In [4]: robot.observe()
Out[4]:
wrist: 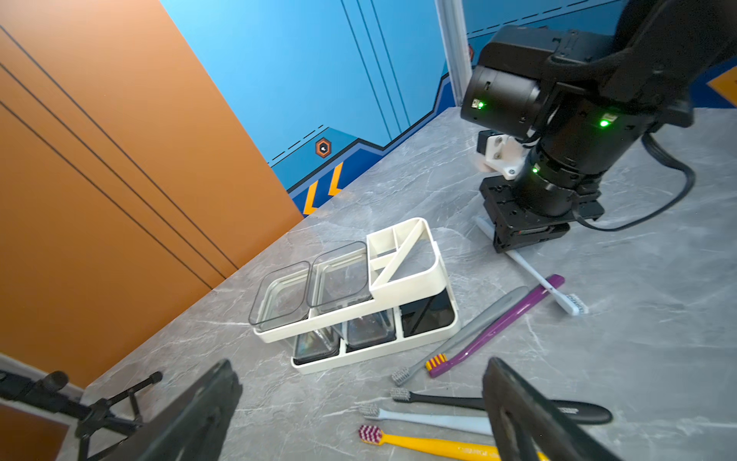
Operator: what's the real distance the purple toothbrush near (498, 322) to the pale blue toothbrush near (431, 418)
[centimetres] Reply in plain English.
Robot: A string stretched from the purple toothbrush near (498, 322) to the pale blue toothbrush near (431, 418) would measure 11.7 cm.
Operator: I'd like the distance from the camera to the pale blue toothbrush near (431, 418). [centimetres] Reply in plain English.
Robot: The depth of the pale blue toothbrush near (431, 418) is 25.2 cm.
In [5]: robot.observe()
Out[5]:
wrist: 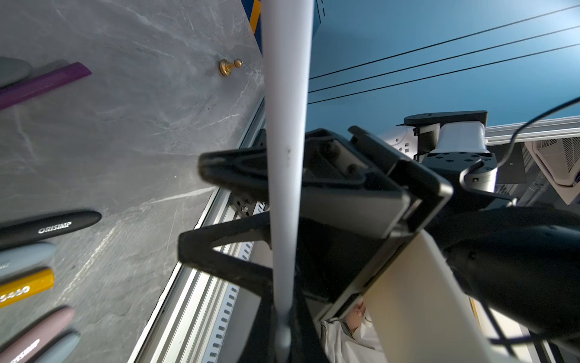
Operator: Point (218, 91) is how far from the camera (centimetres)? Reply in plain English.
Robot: The estimated depth of point (218, 91) from the camera is 35.0 cm.
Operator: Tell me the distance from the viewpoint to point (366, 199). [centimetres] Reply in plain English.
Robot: Point (366, 199) is at a depth of 8.1 cm.
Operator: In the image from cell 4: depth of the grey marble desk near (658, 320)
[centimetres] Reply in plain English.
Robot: The distance from the camera to the grey marble desk near (658, 320) is 23.6 cm.
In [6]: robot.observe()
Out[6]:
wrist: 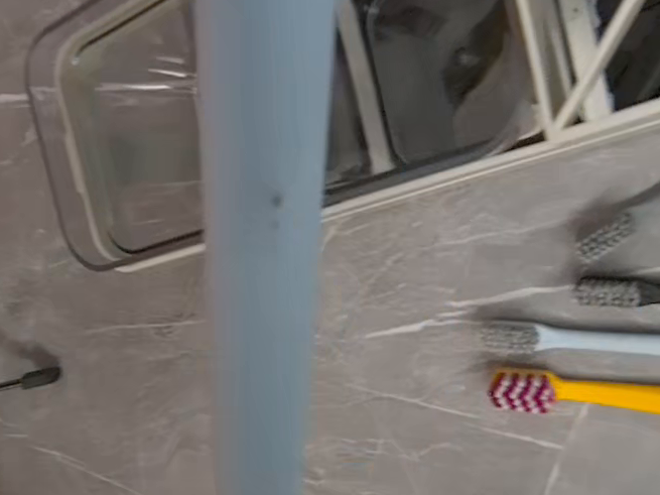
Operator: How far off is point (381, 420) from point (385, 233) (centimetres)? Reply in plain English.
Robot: From point (385, 233) to point (381, 420) it is 7.9 cm.
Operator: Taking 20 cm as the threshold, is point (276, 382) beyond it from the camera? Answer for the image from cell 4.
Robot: yes
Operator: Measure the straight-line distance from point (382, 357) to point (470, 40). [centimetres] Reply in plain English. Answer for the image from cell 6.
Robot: Going straight from point (382, 357) to point (470, 40) covers 12.6 cm.
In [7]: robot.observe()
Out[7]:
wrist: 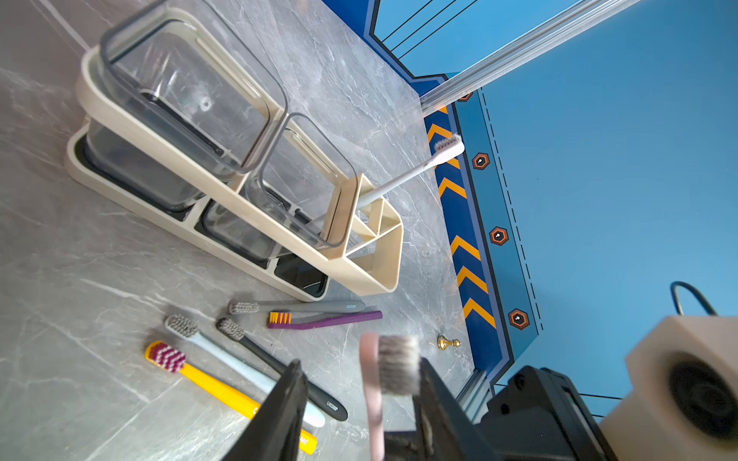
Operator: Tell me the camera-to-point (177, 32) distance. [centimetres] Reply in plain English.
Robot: From the viewpoint of this photo, point (177, 32) is 14.3 cm away.
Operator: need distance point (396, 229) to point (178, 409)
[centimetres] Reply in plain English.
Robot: The segment joining point (396, 229) and point (178, 409) has a length of 22.1 cm.
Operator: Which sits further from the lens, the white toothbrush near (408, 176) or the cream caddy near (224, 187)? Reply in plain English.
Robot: Of the two, the cream caddy near (224, 187) and the white toothbrush near (408, 176), the farther is the white toothbrush.
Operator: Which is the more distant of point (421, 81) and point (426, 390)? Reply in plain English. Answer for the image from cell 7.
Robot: Given point (421, 81) and point (426, 390), the farther one from the lens is point (421, 81).
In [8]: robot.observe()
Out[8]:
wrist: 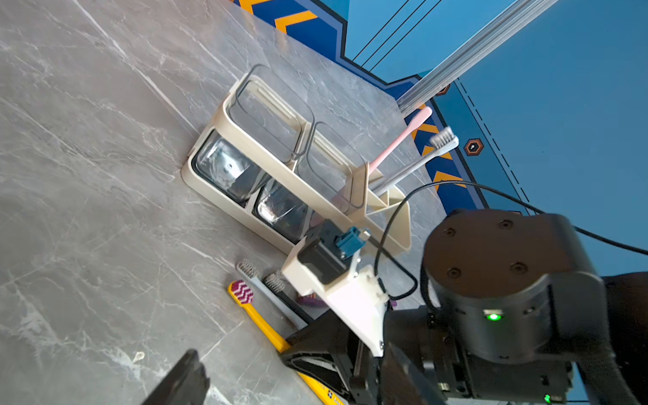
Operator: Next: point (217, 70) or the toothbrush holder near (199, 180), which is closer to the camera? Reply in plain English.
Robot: Looking at point (217, 70) and the toothbrush holder near (199, 180), the camera sits closer to the toothbrush holder near (199, 180).
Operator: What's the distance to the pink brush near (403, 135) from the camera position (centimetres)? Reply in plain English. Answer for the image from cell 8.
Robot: Looking through the camera, the pink brush near (403, 135) is about 30.7 cm away.
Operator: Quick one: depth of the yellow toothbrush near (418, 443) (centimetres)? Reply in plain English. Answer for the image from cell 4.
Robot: Along the camera's viewing axis, the yellow toothbrush near (418, 443) is 24.3 cm out.
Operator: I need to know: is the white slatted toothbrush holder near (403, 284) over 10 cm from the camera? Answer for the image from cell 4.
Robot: yes
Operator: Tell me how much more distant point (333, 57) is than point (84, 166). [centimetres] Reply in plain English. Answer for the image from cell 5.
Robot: Point (333, 57) is farther from the camera than point (84, 166) by 34.9 cm.
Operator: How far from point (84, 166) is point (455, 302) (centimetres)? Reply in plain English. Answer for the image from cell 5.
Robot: Point (84, 166) lies at a distance from point (455, 302) of about 27.5 cm.
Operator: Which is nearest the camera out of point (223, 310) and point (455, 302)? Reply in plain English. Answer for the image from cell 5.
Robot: Of point (455, 302) and point (223, 310), the one nearer the lens is point (455, 302).
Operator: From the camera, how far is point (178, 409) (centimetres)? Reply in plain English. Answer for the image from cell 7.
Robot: Measured from the camera, point (178, 409) is 18.5 cm away.
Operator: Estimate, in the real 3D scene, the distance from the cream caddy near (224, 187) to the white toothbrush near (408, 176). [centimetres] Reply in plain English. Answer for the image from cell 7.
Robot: The vector from the cream caddy near (224, 187) to the white toothbrush near (408, 176) has a length of 14.0 cm.
